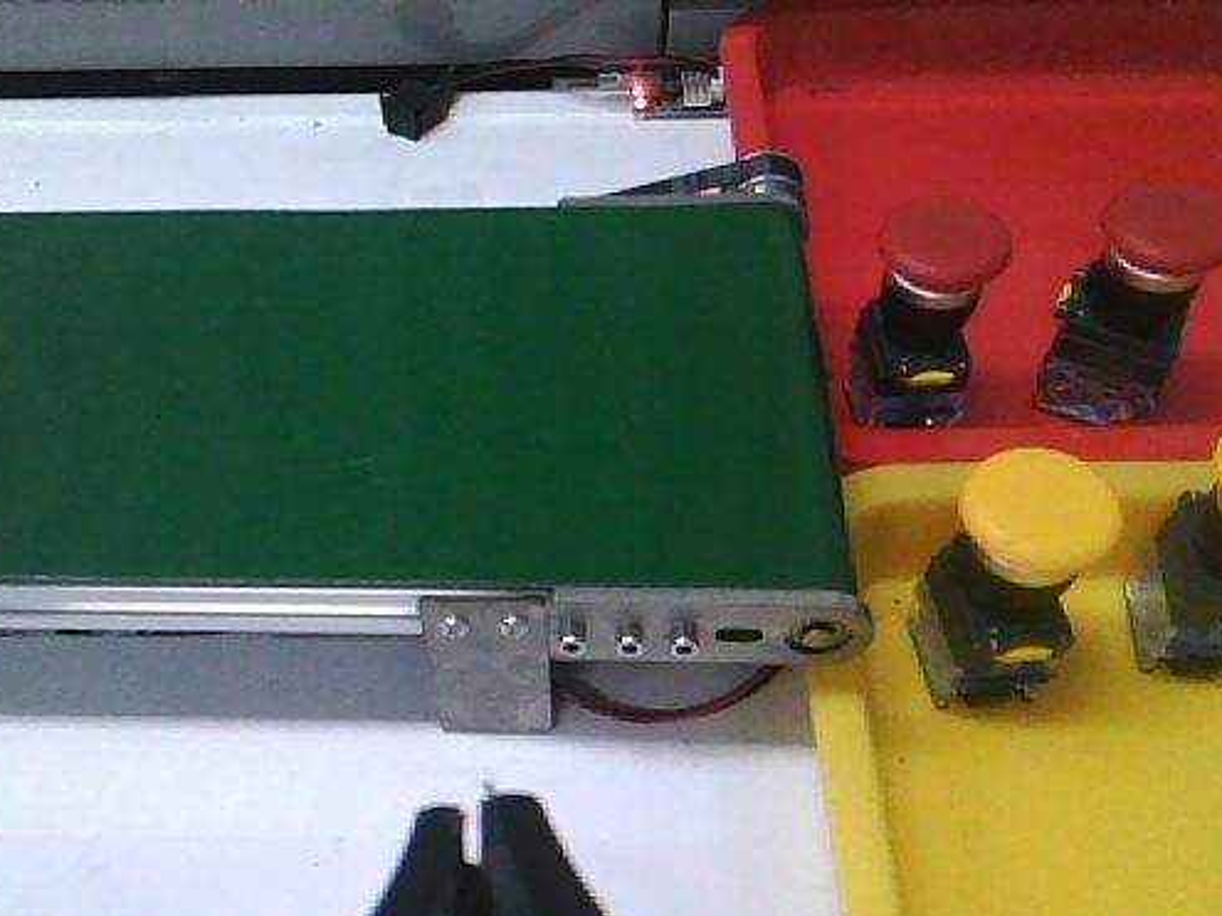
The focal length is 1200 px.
Prompt: For a loop over y counting down from height-1 in top-left-origin pixel coordinates, which is reached first, the red button at x=946, y=245 or the yellow button at x=1038, y=512?
(A) the red button
(B) the yellow button
Response: B

Prompt: For someone standing behind the camera and looking the same way, is the yellow button at x=1038, y=512 to their right or left?
(A) right
(B) left
Response: A

Prompt: A scanner reads this picture one horizontal line at a time, beginning with the bottom line. Which of the yellow button at x=1038, y=512 or the red button at x=946, y=245 does it reach first?
(A) the red button
(B) the yellow button
Response: B

